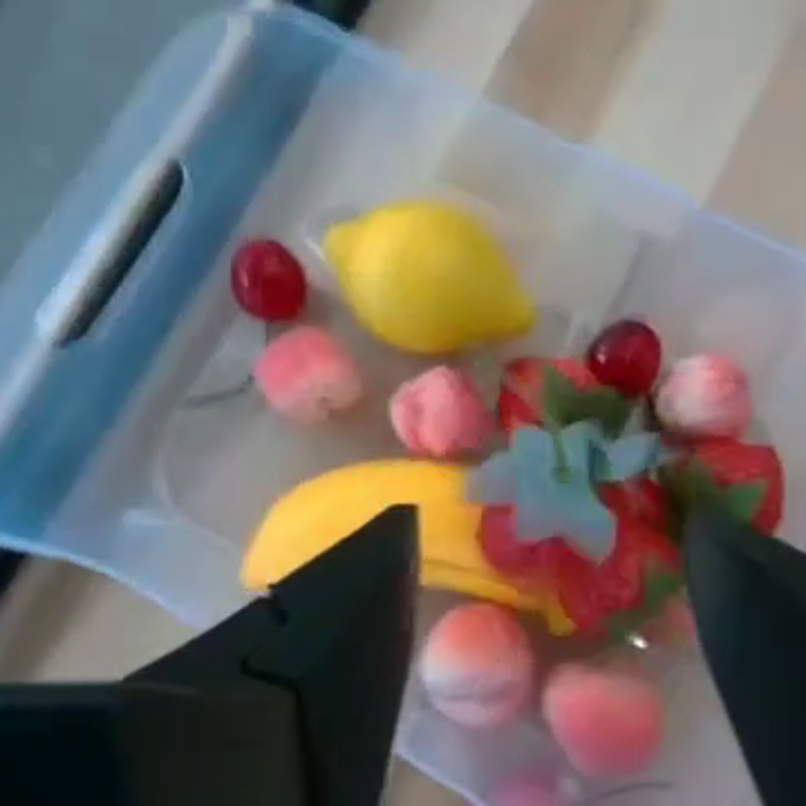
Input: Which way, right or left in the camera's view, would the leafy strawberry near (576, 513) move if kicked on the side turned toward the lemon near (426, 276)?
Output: Right.
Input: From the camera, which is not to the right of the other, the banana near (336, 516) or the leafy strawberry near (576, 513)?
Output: The banana.
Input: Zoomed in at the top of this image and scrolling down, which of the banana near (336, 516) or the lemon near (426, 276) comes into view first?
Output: The lemon.
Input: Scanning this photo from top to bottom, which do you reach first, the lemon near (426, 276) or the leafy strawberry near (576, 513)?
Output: The lemon.
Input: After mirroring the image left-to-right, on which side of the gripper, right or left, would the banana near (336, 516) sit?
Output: Right.
